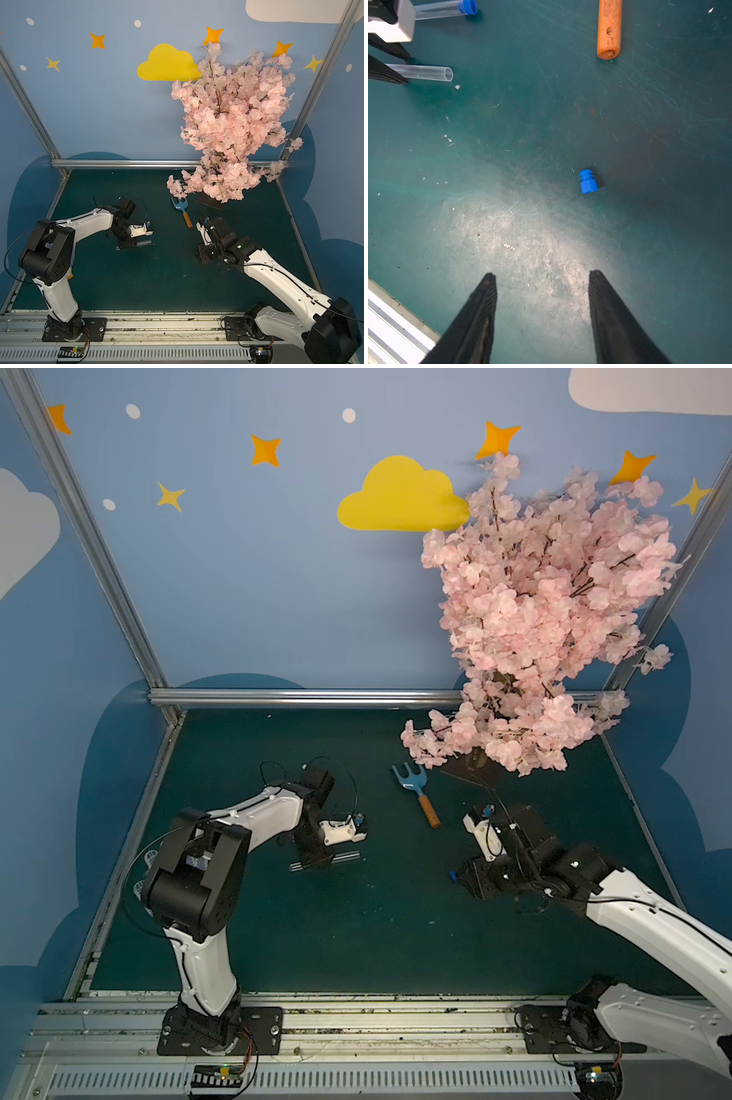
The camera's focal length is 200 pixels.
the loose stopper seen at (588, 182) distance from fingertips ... 12 cm
